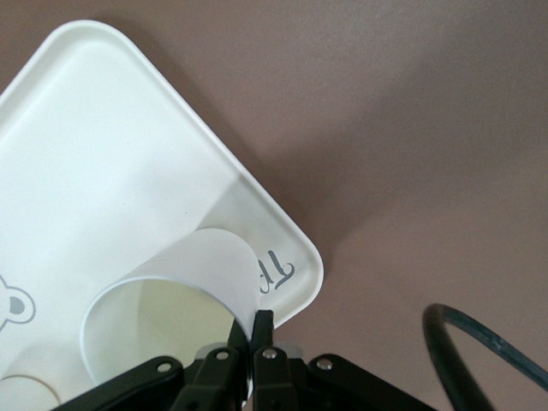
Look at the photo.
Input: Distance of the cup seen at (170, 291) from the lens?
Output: That's 8.2 inches.
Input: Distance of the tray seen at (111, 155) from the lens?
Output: That's 8.2 inches.
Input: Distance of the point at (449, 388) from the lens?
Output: That's 3.8 inches.
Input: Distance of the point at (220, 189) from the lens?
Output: That's 8.3 inches.
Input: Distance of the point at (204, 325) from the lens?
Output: That's 8.3 inches.
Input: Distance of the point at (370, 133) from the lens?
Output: That's 8.0 inches.
